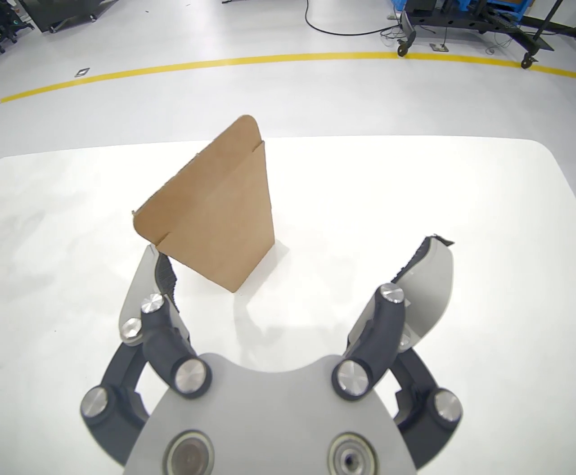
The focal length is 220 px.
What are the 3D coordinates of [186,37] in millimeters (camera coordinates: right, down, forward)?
(-803, -1591, 1701)

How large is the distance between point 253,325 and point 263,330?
1.3cm

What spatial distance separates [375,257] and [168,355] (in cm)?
23.4

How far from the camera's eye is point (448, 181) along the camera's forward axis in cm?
28.4

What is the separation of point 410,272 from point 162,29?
107.63 inches

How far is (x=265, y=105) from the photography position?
51.02 inches

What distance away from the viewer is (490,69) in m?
1.378

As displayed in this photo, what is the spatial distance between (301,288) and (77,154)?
0.433 m

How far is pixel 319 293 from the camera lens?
0.239 m

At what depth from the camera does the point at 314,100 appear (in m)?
1.296

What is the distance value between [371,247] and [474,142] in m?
0.252

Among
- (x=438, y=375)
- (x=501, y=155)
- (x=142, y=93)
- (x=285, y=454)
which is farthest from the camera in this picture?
(x=142, y=93)

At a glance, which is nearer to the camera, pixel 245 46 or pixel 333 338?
pixel 333 338

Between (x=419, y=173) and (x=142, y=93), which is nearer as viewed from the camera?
(x=419, y=173)

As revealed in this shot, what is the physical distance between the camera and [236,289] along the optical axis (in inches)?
9.44

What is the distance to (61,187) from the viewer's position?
1.052ft

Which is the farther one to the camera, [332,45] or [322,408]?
[332,45]

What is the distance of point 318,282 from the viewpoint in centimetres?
24.3

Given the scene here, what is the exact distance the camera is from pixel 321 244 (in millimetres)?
261

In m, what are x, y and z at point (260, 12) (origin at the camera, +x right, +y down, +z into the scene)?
(-0.200, -1.979, 1.857)

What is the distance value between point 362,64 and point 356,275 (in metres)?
1.752

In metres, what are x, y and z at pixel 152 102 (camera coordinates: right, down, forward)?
(-0.844, -0.809, 1.353)

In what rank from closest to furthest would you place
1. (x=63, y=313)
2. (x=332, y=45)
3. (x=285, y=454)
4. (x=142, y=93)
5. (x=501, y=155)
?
(x=285, y=454) < (x=63, y=313) < (x=501, y=155) < (x=142, y=93) < (x=332, y=45)
